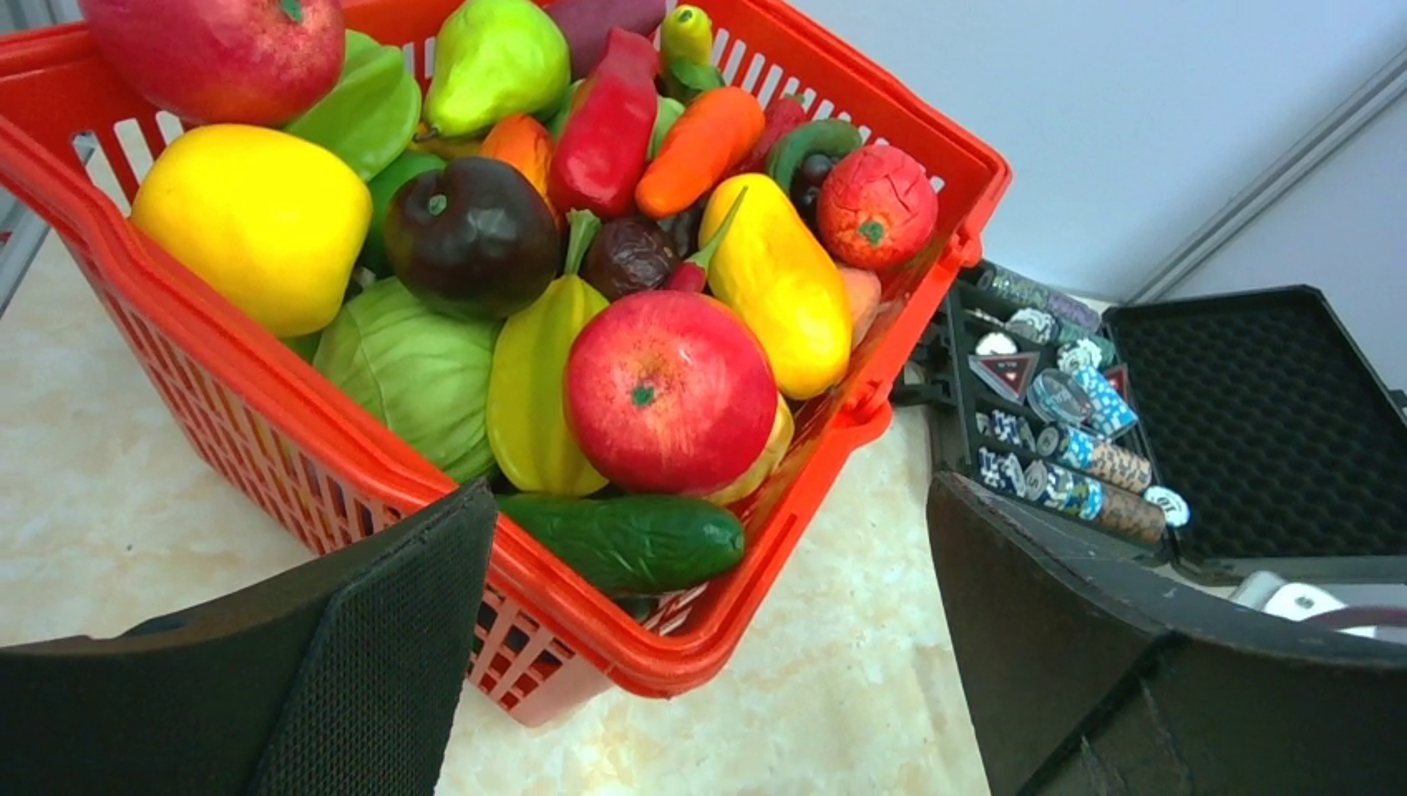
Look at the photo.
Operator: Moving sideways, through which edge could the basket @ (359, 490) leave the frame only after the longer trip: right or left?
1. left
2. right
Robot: 2
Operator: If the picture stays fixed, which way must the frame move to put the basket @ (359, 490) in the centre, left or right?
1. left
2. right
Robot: 1
